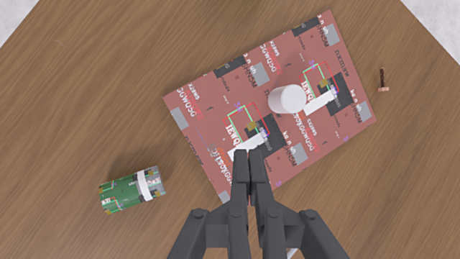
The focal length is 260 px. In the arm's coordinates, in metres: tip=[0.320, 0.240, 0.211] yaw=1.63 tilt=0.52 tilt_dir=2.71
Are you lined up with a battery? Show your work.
Battery: at (131, 190)
Where the gripper would land: (203, 137)
Gap right in the image ≈ -0.078 m
Gap up in the image ≈ -0.050 m
Image right, in the arm's axes = (cos(yaw), sin(yaw)) = (cos(1.63), sin(1.63)) = (-0.059, 0.998)
Image up, in the arm's axes = (-sin(yaw), cos(yaw)) = (-0.998, -0.059)
Move = gap right · image right + gap up · image up = -0.078 · (-0.059, 0.998) + (-0.050) · (-0.998, -0.059) = (0.055, -0.075) m
Target = tip + move = (0.320, 0.240) + (0.055, -0.075) = (0.375, 0.165) m
Length of the move = √(0.055² + (-0.075)²) = 0.093 m
Lined up (within 0.02 m)? 0.093 ≥ 0.02, so no
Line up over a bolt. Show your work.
Bolt: at (382, 81)
Where the gripper would land: (203, 137)
Gap right in the image ≈ 0.257 m
Gap up in the image ≈ 0.078 m
Image right, in the arm's axes = (cos(yaw), sin(yaw)) = (cos(1.63), sin(1.63)) = (-0.059, 0.998)
Image up, in the arm's axes = (-sin(yaw), cos(yaw)) = (-0.998, -0.059)
Move = gap right · image right + gap up · image up = 0.257 · (-0.059, 0.998) + 0.078 · (-0.998, -0.059) = (-0.093, 0.252) m
Target = tip + move = (0.320, 0.240) + (-0.093, 0.252) = (0.227, 0.492) m
Length of the move = √((-0.093)² + 0.252²) = 0.269 m
Lined up before moving (within 0.02 m)? 0.269 ≥ 0.02, so no
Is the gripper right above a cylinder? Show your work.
Cylinder: at (287, 99)
Where the gripper would land: (203, 137)
Gap right in the image ≈ 0.088 m
Gap up in the image ≈ 0.045 m
Image right, in the arm's axes = (cos(yaw), sin(yaw)) = (cos(1.63), sin(1.63)) = (-0.059, 0.998)
Image up, in the arm's axes = (-sin(yaw), cos(yaw)) = (-0.998, -0.059)
Move = gap right · image right + gap up · image up = 0.088 · (-0.059, 0.998) + 0.045 · (-0.998, -0.059) = (-0.050, 0.085) m
Target = tip + move = (0.320, 0.240) + (-0.050, 0.085) = (0.270, 0.325) m
Length of the move = √((-0.050)² + 0.085²) = 0.099 m
Lined up (within 0.02 m)? 0.099 ≥ 0.02, so no
